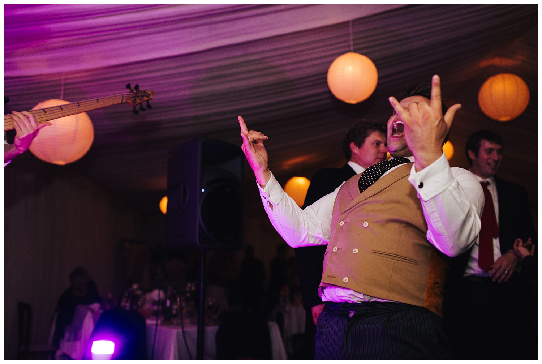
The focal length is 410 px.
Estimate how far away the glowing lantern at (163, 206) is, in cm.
663.1
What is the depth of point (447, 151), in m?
4.922
